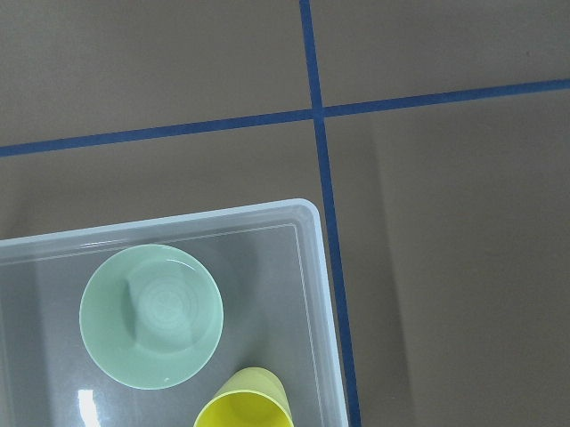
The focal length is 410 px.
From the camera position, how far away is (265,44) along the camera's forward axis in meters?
0.394

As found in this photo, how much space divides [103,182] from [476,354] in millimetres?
383

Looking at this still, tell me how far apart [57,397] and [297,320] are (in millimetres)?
234

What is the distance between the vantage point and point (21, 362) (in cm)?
38.5

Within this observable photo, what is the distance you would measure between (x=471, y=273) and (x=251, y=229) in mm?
209

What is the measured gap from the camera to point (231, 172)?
39.0 centimetres

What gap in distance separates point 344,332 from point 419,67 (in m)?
0.259

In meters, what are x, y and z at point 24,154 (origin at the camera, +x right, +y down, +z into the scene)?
(-0.248, -0.059, 0.392)

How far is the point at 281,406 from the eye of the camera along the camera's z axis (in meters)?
0.306

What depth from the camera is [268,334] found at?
0.385 meters

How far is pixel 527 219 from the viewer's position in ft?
1.268

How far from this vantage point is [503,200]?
38.7 centimetres

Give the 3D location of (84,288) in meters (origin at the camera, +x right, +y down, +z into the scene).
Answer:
(-0.188, 0.068, 0.387)

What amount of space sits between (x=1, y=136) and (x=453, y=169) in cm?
42.9

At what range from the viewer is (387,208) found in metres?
0.388

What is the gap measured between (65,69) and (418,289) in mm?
393

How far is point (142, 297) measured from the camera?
0.385 meters

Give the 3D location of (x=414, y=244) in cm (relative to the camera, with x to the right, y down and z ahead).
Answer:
(12.0, 2.6, 38.7)
